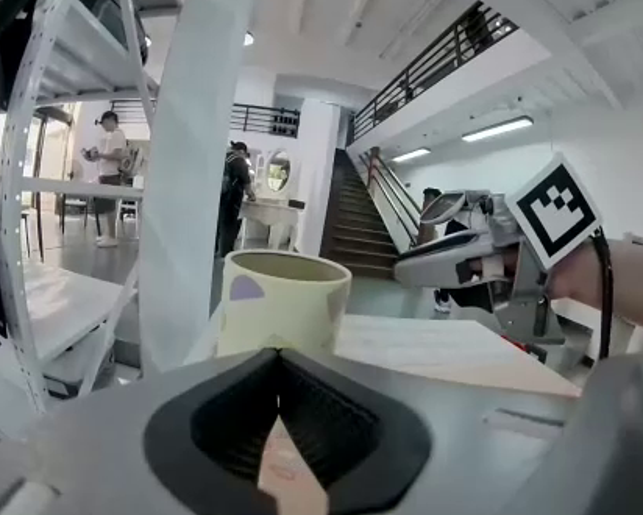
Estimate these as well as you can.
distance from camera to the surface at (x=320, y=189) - 2.84 meters
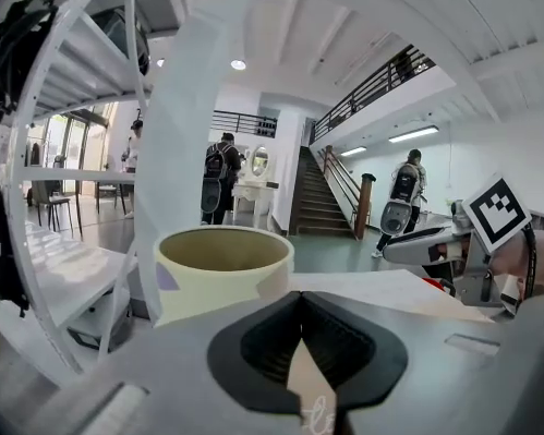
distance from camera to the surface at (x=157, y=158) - 0.56 meters
